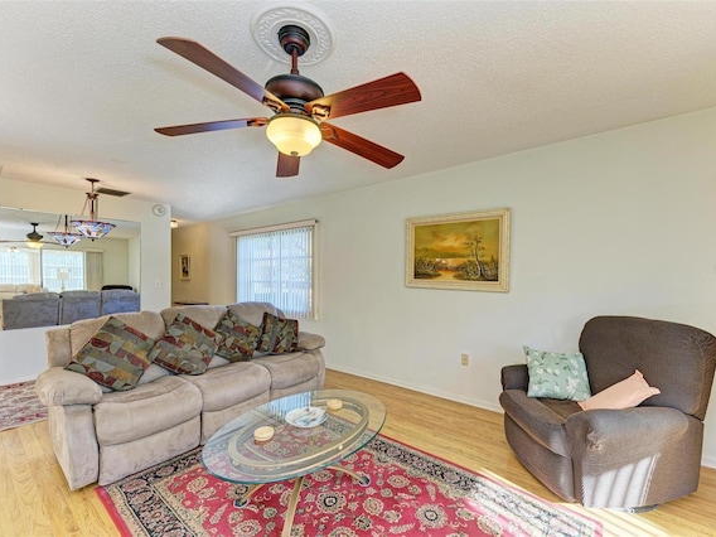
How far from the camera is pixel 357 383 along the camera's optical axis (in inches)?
158

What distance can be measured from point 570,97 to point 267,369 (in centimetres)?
303

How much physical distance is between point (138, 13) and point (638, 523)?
3.44 metres

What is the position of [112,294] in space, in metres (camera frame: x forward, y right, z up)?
(4.59, -3.38, -0.36)

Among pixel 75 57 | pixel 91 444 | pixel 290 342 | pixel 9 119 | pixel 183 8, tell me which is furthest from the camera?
pixel 290 342

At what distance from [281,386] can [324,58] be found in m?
2.57

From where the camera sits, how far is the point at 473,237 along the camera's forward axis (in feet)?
11.1

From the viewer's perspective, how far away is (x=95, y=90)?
199 cm

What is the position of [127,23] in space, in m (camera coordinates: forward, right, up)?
(1.46, -1.01, 1.08)

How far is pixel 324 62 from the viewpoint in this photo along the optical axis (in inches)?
67.7

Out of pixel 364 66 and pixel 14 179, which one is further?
pixel 14 179

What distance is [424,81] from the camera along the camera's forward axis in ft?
6.30

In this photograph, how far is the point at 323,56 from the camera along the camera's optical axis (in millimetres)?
1663

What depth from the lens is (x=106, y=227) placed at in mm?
3986

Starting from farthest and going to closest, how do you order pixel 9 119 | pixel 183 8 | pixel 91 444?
pixel 9 119, pixel 91 444, pixel 183 8

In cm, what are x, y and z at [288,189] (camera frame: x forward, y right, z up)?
(438, -92, 103)

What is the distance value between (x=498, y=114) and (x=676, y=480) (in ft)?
7.95

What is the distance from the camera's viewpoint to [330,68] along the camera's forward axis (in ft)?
5.82

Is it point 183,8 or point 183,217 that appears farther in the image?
point 183,217

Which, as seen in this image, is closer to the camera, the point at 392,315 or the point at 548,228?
the point at 548,228

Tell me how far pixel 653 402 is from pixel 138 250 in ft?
19.2

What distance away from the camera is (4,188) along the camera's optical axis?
386 cm

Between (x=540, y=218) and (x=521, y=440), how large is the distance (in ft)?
6.05
